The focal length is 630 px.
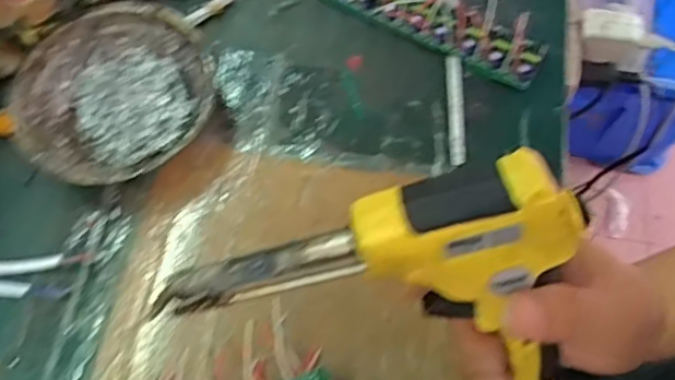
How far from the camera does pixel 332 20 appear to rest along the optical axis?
0.46m

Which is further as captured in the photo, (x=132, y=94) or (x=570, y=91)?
(x=570, y=91)

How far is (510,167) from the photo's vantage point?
10.00 inches

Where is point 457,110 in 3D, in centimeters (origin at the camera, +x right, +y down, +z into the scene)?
(8.1, -5.4, 42.5)

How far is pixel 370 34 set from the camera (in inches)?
17.85

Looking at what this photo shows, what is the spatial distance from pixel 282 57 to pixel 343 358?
0.21 metres

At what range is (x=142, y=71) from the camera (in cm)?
43.5

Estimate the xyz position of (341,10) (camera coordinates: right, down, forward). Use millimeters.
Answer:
(3, -133, 459)

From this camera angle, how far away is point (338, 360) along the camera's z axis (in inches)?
14.34

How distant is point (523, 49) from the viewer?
1.414ft

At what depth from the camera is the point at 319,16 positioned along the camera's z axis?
459 millimetres

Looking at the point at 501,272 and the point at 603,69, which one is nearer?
the point at 501,272

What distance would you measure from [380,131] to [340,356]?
0.489ft

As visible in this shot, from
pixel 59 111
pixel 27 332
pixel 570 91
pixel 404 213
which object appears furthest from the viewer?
pixel 570 91

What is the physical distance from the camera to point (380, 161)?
41.6 cm

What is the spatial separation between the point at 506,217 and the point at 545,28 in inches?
9.53

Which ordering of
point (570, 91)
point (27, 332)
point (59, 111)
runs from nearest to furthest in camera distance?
point (27, 332) < point (59, 111) < point (570, 91)

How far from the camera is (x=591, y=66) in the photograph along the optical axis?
516 mm

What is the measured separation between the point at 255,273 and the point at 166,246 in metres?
0.14

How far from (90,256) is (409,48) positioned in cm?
25.6

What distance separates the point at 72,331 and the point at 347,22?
0.28m

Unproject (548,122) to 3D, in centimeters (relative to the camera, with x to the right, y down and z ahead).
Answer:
(14.1, -4.6, 42.3)
